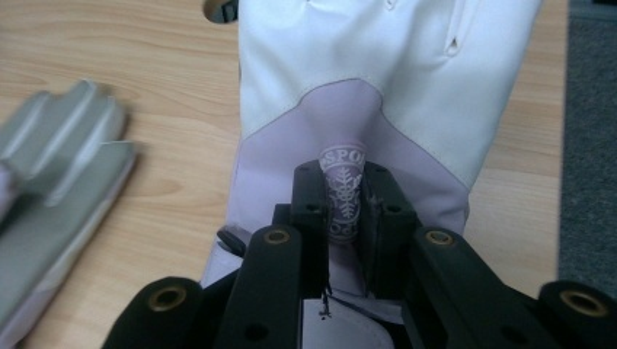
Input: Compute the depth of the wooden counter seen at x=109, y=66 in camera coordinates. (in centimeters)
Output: Maybe 26.8 centimeters.
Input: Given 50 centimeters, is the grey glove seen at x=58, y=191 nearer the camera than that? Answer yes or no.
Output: Yes
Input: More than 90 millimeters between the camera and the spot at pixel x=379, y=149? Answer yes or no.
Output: Yes
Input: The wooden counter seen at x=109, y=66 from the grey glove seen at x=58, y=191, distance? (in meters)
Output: Looks like 0.122 meters.
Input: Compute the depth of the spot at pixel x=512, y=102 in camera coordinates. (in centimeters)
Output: 19.5 centimeters from the camera.
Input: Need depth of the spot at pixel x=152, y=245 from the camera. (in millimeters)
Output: Roughly 204 millimeters from the viewpoint.
